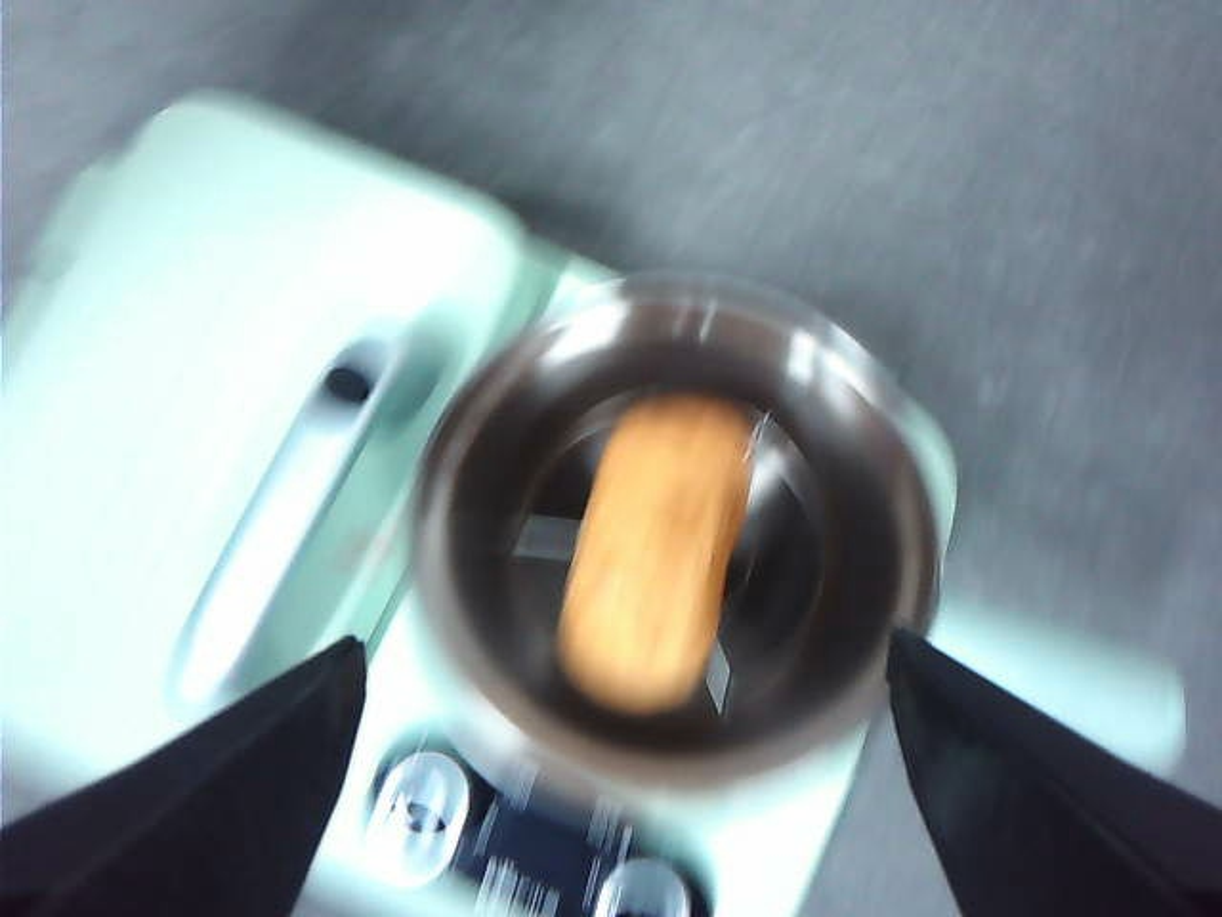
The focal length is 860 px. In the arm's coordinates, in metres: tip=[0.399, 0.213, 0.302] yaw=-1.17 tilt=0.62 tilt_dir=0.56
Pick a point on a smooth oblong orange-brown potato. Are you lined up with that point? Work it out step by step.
Smooth oblong orange-brown potato: pixel (653, 547)
Where the gripper would land if it went straight down: (677, 666)
Offset right in the image ~ -0.006 m
Offset up in the image ~ 0.033 m
Image right, in the arm's axes = (cos(yaw), sin(yaw)) = (cos(-1.17), sin(-1.17)) = (0.390, -0.921)
Image up, in the arm's axes = (-sin(yaw), cos(yaw)) = (0.921, 0.390)
Move = offset right * image right + offset up * image up = -0.006 * (0.390, -0.921) + 0.033 * (0.921, 0.390) = (0.028, 0.018) m
Target = tip + move = (0.399, 0.213) + (0.028, 0.018) = (0.427, 0.231) m
Distance to move = sqrt(0.028**2 + 0.018**2) = 0.033 m
Lined up (within 0.02 m)? 0.033 >= 0.02, so no
